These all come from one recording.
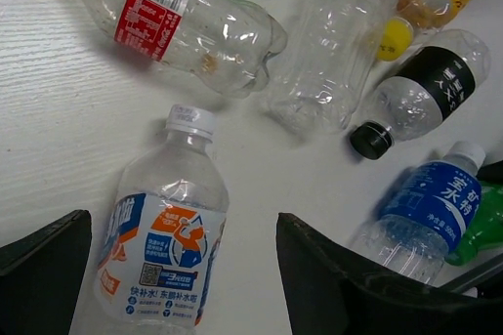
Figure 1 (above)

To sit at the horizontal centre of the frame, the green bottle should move left.
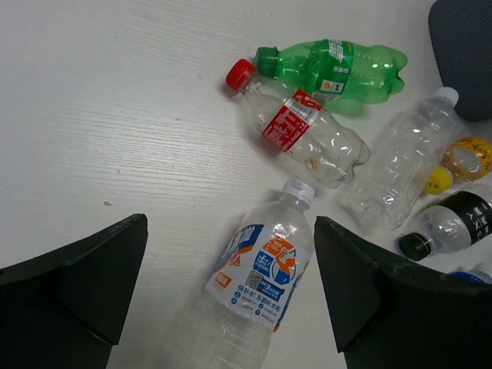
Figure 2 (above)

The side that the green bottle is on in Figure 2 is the right.
